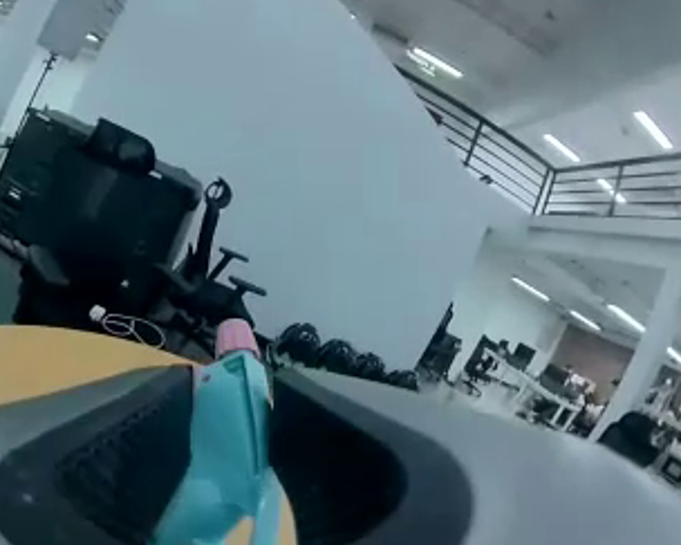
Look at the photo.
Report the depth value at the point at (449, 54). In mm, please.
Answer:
5355 millimetres
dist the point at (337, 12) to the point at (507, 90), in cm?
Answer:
476.0 centimetres
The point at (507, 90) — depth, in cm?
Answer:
567.3 centimetres
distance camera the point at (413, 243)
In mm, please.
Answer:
2998 millimetres
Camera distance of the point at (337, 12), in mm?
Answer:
2234 millimetres
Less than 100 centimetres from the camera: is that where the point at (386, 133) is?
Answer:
nope
